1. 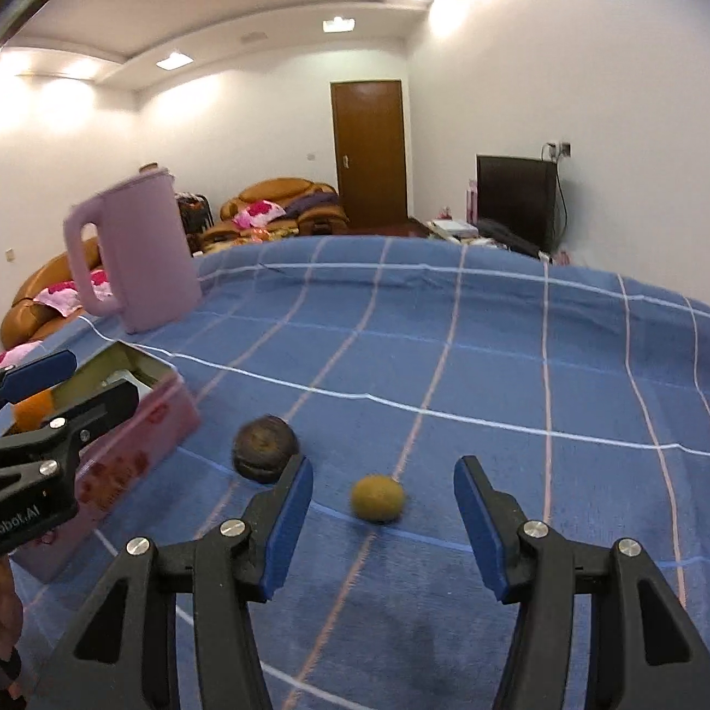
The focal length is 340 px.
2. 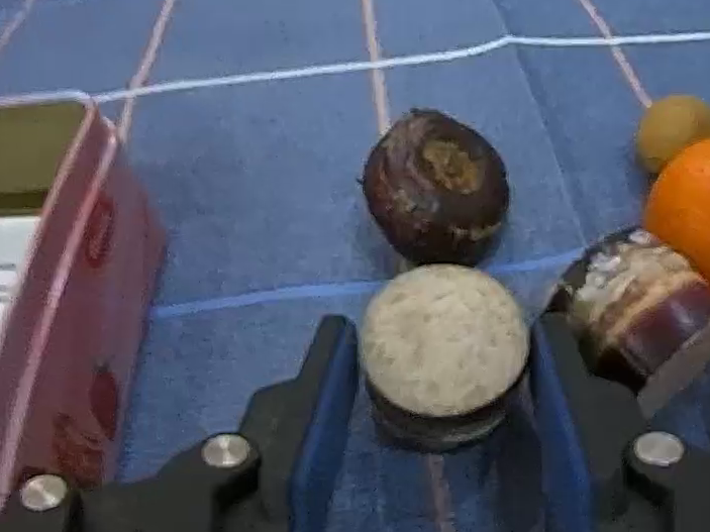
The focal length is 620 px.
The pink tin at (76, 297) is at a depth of 11.3 cm.
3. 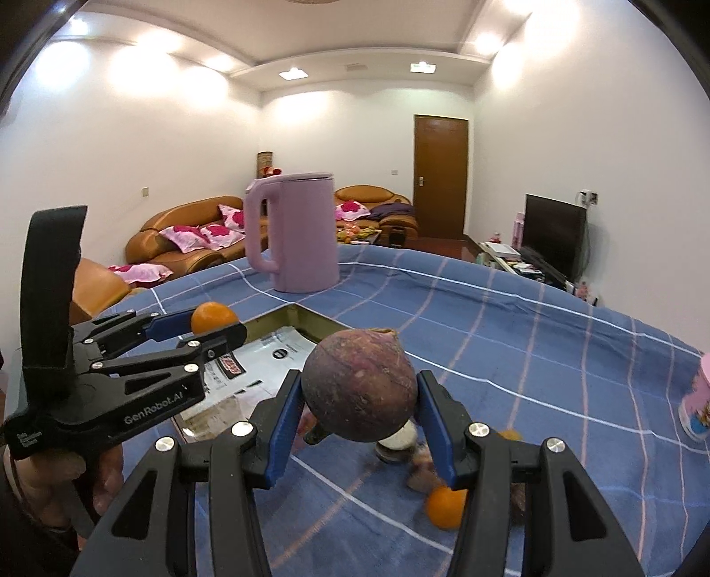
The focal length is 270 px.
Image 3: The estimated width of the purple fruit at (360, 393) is 4.5 cm.
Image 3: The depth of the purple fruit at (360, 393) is 9.1 cm.
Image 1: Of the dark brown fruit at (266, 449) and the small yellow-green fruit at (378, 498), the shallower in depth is the small yellow-green fruit.
